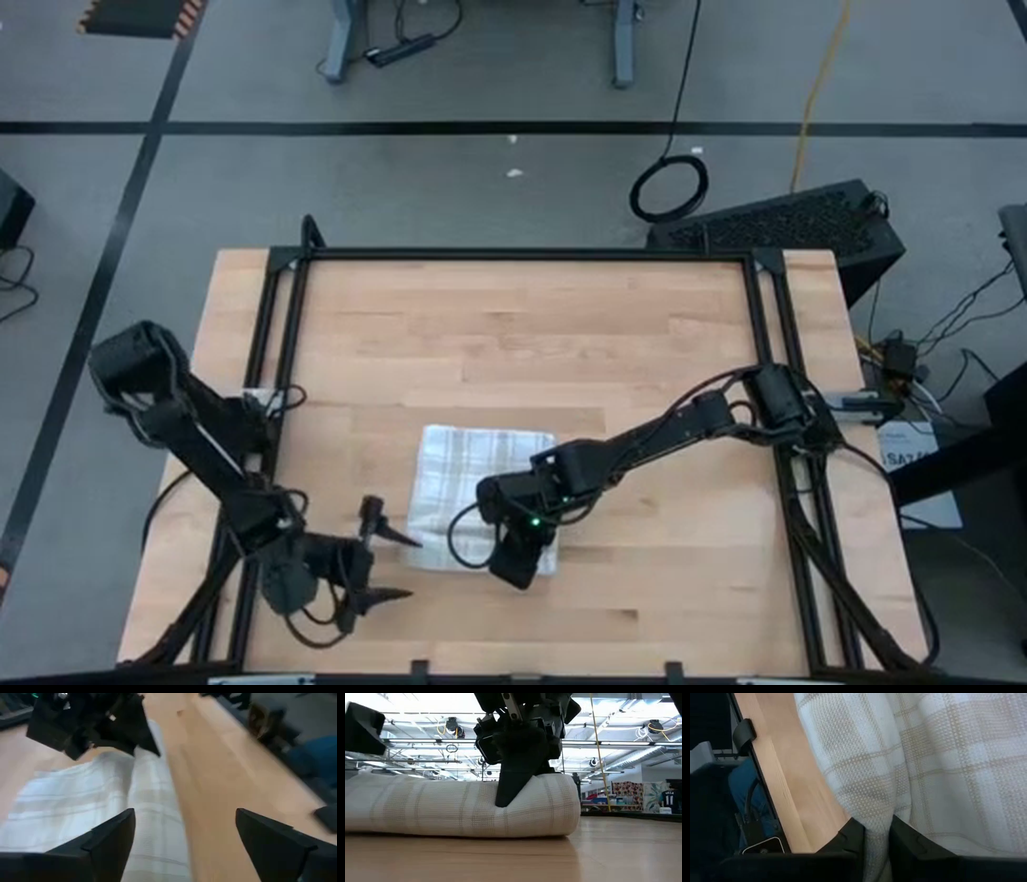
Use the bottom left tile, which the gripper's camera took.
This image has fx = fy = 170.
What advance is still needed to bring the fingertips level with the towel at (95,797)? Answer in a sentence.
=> Projected onto the approach axis, the distance from the fingertips to the towel at (95,797) comes to 0.123 meters.
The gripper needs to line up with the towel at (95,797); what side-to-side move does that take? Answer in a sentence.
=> Lining my fingers up with the towel at (95,797) takes a sideways move of 0.115 meters to the left.
